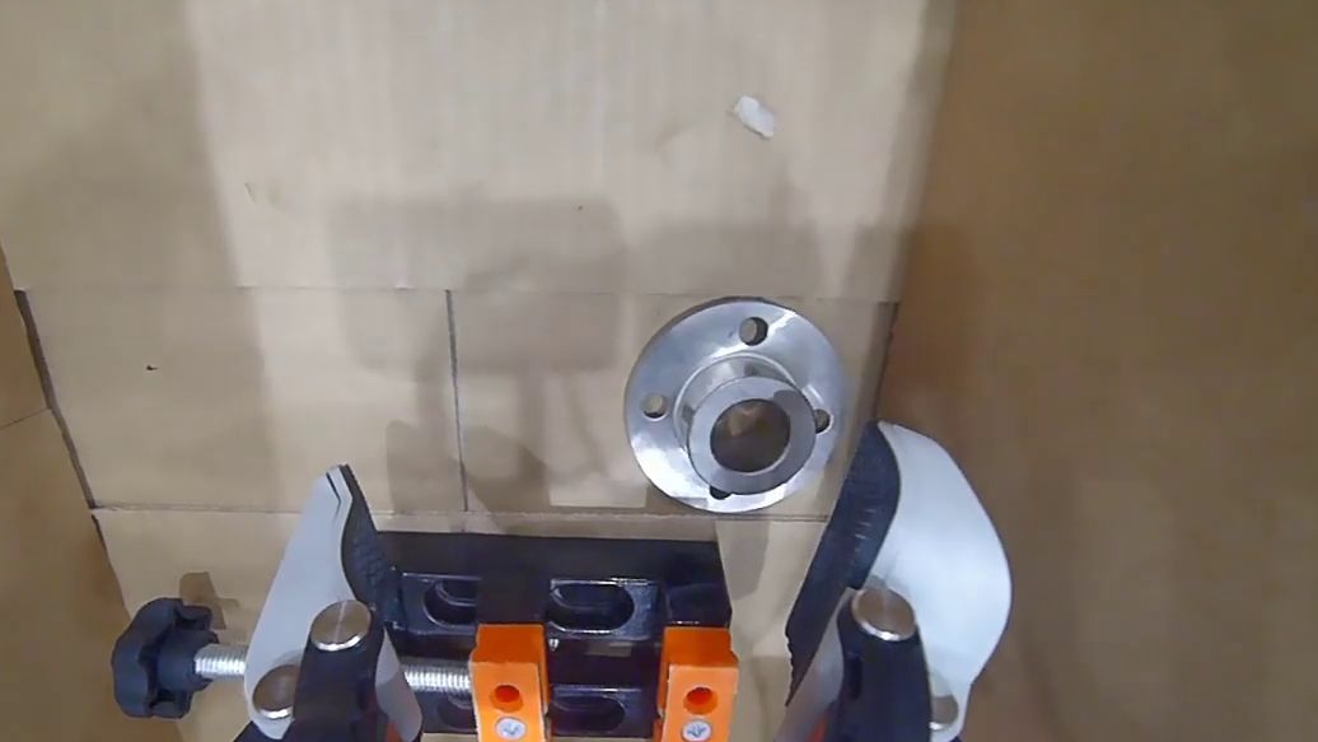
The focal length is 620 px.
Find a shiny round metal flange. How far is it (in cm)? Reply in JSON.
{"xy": [738, 391], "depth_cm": 14.2}
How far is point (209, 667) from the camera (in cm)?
16.6
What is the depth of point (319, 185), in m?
0.140
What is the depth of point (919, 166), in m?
0.140
